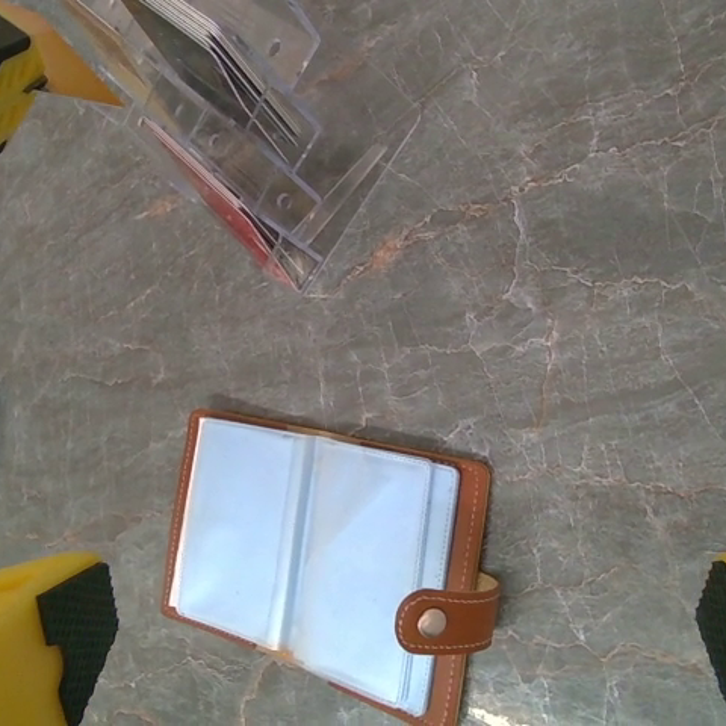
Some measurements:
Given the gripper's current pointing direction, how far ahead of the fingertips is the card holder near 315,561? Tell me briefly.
Estimated 12.0cm.
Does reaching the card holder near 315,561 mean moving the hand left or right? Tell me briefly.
The card holder near 315,561? left.
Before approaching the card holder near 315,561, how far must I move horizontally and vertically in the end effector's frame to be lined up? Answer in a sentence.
Move 3.8cm left and 11.6cm down.
